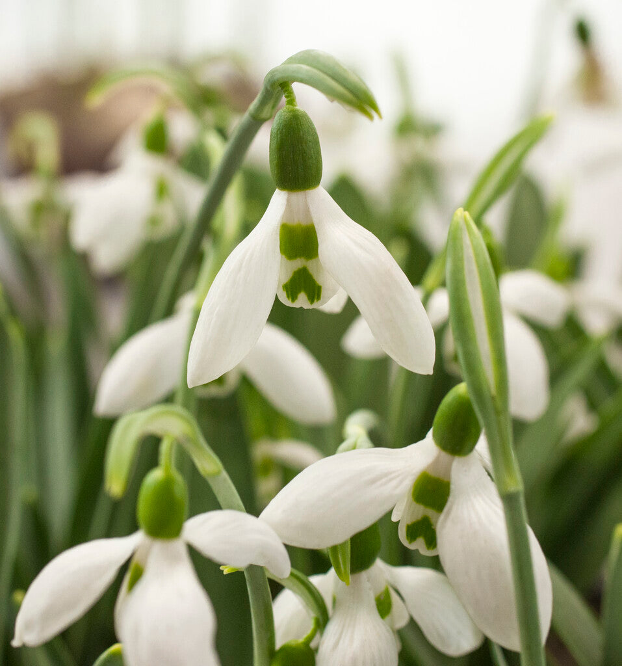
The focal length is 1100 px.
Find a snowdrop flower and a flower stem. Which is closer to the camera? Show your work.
Snowdrop flower: pixel (422, 512), depth ≈ 13.1 cm
Flower stem: pixel (214, 198), depth ≈ 15.6 cm
Compare the depths: 13.1 < 15.6
Closer: snowdrop flower
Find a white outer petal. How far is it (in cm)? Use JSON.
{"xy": [485, 555], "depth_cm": 12.4}
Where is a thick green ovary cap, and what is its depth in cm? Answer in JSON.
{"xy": [294, 151], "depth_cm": 12.4}
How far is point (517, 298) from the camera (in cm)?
20.3
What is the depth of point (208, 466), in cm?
12.7
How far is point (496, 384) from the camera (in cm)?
11.9
